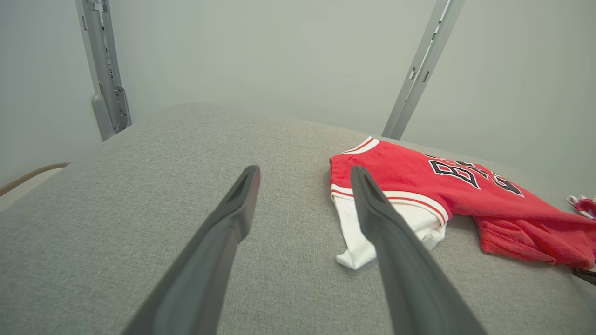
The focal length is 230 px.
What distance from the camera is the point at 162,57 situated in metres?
0.745

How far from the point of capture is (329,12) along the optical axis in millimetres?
658

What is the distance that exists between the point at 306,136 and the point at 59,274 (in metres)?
0.359

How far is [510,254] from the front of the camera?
25.5 cm

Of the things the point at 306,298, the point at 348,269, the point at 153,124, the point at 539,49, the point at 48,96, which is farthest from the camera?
the point at 539,49

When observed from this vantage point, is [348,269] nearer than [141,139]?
Yes

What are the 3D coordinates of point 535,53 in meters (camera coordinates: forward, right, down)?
(0.668, 0.749, -0.334)

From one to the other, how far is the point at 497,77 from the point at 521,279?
74.0 cm

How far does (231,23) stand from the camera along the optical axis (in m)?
0.686

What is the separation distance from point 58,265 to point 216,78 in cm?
70.3

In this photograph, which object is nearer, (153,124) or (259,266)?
(259,266)

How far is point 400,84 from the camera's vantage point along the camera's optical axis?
0.748 m

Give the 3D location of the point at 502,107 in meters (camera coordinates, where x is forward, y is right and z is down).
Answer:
(0.763, 0.713, -0.182)

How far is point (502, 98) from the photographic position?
2.447ft

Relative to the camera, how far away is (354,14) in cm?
65.7

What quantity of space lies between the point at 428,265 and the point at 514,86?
993 millimetres

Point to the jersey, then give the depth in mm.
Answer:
(396, 171), 290 mm

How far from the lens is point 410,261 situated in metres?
0.062
